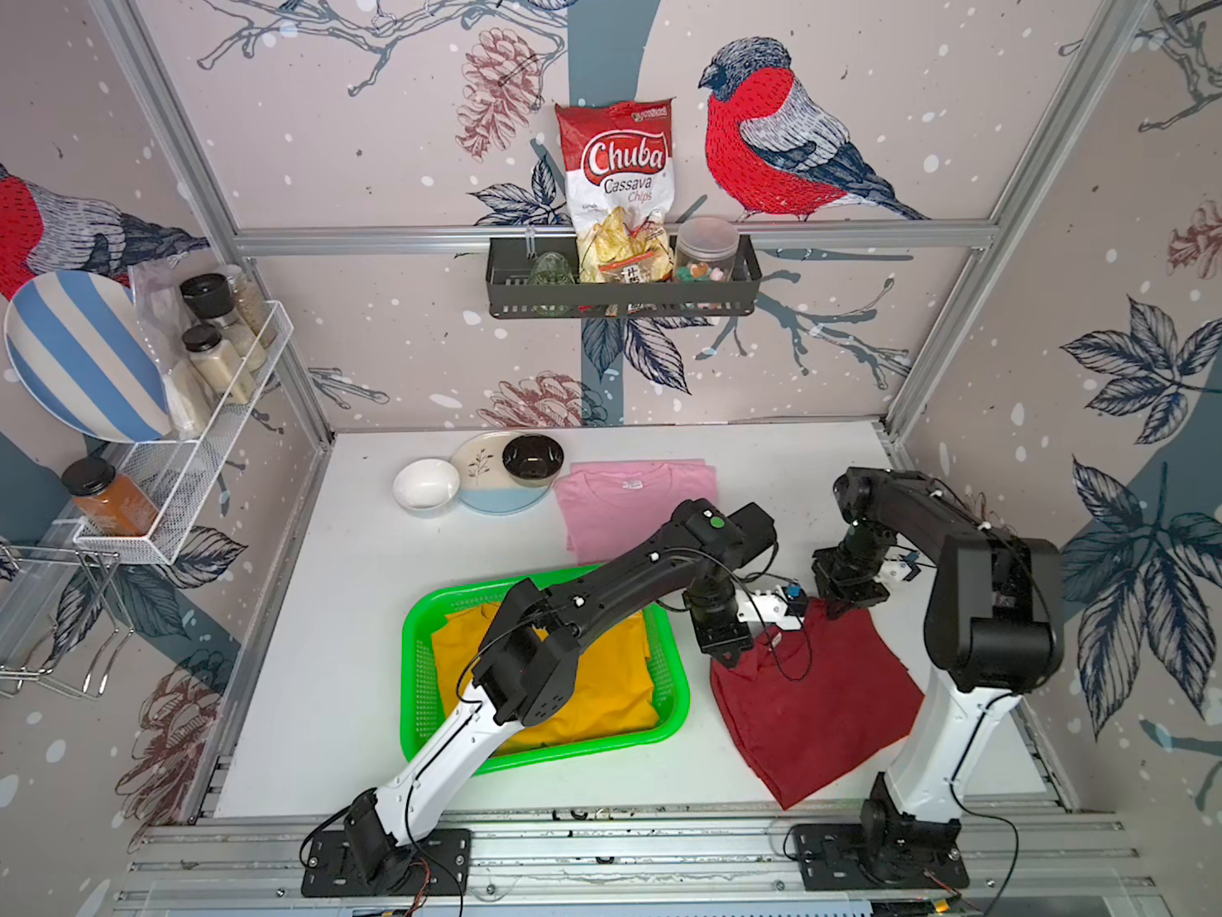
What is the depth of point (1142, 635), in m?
0.738
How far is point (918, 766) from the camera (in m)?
0.623
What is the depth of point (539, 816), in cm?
80.2
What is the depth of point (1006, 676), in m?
0.546
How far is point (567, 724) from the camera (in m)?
0.831
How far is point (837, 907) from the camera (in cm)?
71.6
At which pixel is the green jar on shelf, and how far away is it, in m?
(552, 266), 0.920 m
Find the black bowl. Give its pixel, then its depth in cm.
(533, 458), 114.6 cm
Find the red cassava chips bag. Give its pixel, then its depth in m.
(619, 177), 0.808 m
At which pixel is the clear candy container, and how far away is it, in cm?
(708, 246), 83.2 cm
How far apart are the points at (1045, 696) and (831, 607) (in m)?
0.345
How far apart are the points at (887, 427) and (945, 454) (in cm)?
15.3
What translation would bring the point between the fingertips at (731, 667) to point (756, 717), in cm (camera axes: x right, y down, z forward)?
3.7, 7.3, 1.0
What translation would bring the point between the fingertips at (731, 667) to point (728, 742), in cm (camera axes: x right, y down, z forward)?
-0.3, 10.8, 0.8
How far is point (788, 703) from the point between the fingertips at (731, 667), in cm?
11.5
